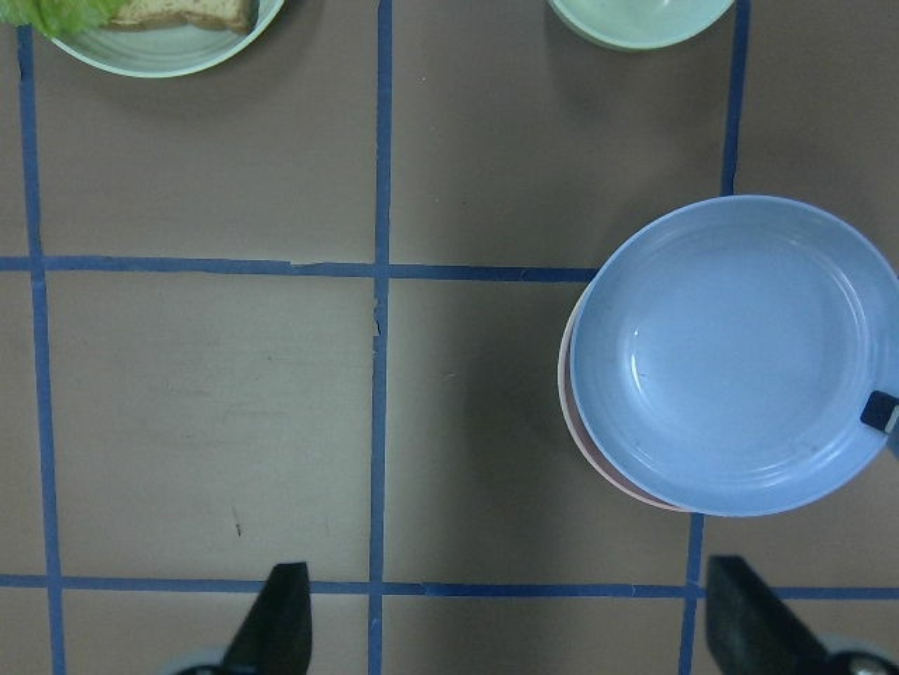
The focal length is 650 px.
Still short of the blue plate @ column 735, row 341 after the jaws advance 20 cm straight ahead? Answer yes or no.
Yes

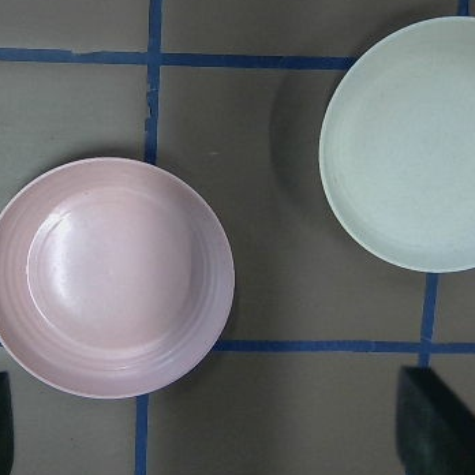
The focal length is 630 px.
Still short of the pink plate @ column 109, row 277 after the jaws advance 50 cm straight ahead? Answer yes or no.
No

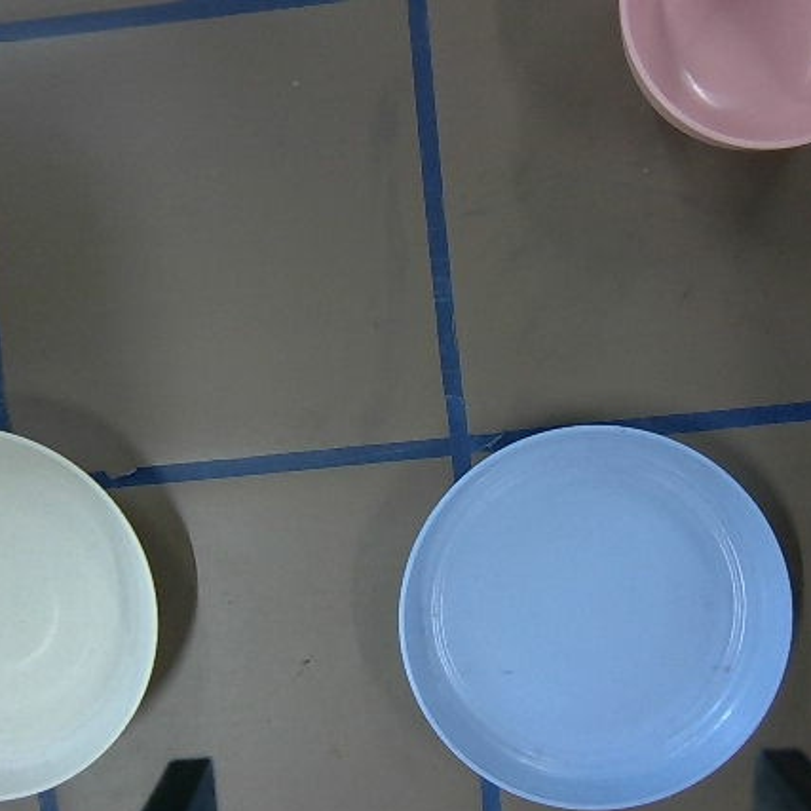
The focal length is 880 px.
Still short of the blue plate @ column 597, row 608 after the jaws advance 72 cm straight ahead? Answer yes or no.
No

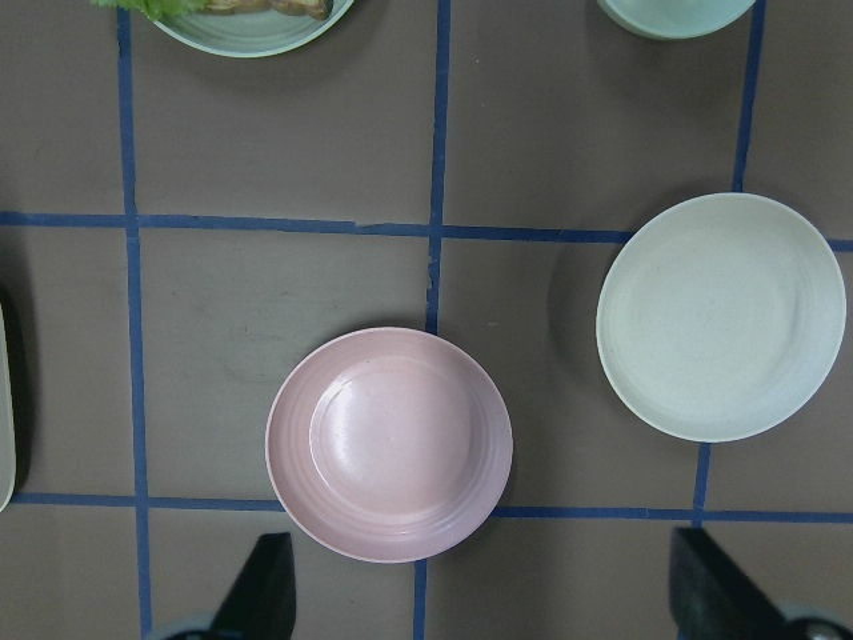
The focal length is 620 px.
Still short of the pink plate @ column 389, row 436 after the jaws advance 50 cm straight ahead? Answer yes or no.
No

